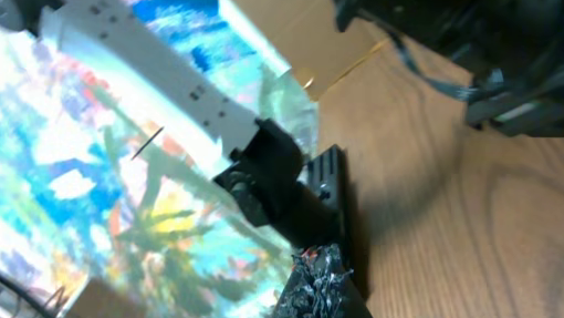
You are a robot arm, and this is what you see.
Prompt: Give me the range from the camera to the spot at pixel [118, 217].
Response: Its depth is about 122.2 centimeters.

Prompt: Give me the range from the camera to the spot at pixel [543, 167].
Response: Its depth is about 28.9 centimeters.

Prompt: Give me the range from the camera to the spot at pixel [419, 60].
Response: Its depth is about 63.3 centimeters.

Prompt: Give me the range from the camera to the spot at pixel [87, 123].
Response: Its depth is about 106.9 centimeters.

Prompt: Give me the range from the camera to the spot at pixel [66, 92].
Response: Its depth is about 102.8 centimeters.

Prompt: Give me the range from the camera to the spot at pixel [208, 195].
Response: Its depth is about 115.8 centimeters.

